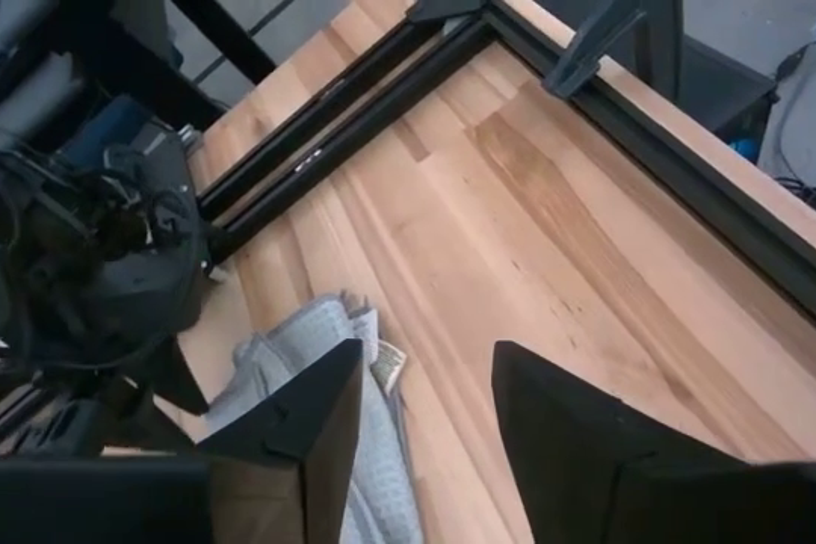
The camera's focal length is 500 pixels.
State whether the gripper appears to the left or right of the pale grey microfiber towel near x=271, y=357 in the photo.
right
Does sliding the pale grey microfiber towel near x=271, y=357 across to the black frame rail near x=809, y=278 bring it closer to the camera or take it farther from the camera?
closer
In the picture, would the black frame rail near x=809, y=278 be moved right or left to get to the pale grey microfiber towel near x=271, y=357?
left
